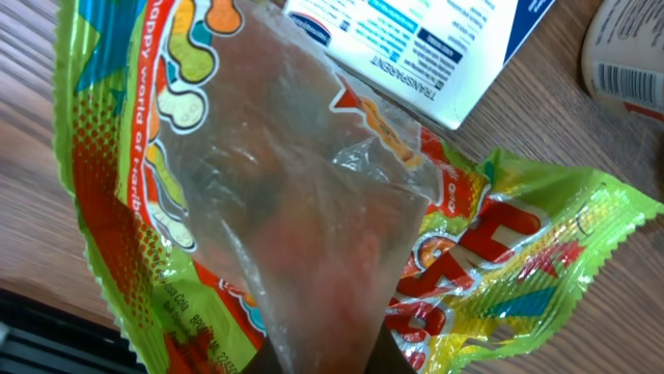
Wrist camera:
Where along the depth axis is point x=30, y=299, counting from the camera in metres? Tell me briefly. 0.209m or so.
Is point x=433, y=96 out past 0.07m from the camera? Yes.
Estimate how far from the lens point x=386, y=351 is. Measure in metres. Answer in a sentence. Its depth is about 0.066m.
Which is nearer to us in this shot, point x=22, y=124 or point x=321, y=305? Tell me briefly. Point x=321, y=305, it seems.
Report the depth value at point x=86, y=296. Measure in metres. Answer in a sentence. It's roughly 0.209m from the lens.
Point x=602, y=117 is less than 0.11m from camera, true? No.
